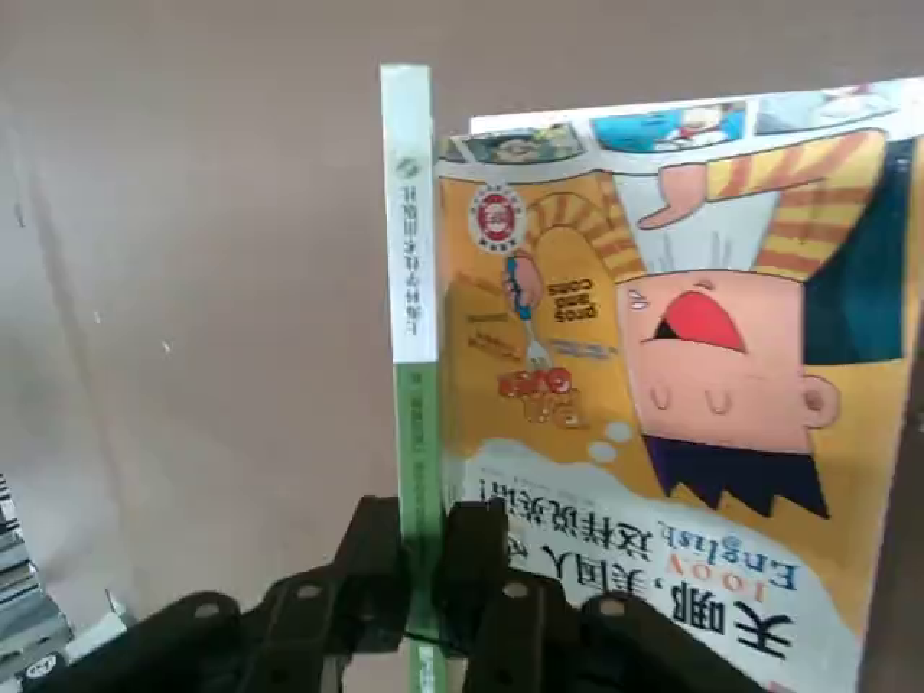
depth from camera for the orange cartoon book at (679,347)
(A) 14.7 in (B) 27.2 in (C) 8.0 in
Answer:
(C)
